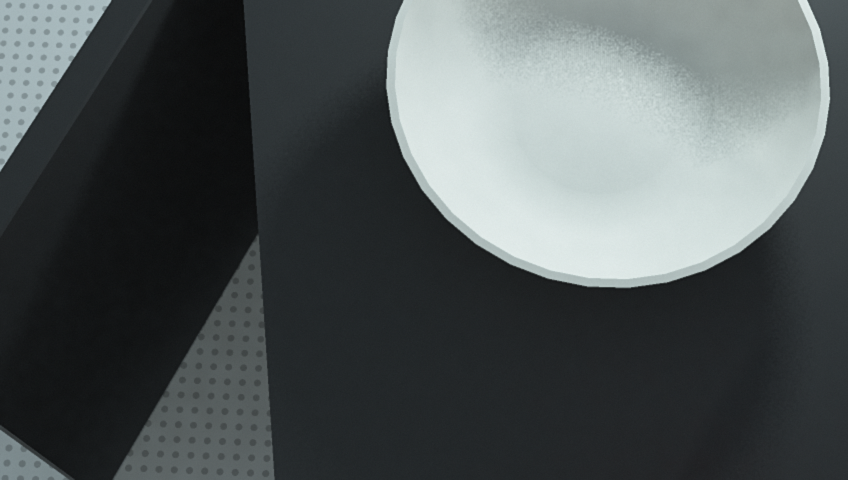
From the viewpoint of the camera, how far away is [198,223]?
79.2 centimetres

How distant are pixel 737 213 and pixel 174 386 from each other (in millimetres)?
428

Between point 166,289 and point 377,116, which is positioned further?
point 166,289

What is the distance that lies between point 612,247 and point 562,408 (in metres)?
0.060

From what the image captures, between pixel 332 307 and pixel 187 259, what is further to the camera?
pixel 187 259

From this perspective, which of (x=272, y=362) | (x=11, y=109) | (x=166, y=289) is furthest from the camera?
(x=11, y=109)

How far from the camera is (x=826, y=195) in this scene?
0.574 meters

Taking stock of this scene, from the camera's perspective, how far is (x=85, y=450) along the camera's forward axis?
79.3 cm

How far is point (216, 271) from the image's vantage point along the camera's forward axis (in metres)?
0.864

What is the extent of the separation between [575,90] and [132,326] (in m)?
0.290

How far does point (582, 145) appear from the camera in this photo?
0.577m

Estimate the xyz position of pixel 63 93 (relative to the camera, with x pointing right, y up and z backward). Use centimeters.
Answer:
(-13.6, 5.5, -58.9)

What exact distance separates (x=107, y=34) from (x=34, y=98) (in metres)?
0.360

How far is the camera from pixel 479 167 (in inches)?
22.40

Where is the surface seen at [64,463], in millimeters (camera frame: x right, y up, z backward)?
(-177, -110, -771)

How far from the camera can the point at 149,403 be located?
863 mm

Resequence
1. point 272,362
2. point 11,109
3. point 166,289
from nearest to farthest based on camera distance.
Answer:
point 272,362
point 166,289
point 11,109

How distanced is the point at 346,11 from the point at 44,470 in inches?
15.37

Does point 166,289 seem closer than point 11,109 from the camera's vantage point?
Yes

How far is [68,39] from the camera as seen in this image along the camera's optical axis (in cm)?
95.0

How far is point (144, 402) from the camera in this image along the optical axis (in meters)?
0.852

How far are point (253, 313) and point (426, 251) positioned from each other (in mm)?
344

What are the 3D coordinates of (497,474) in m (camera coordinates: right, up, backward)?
(0.026, -0.082, -0.544)
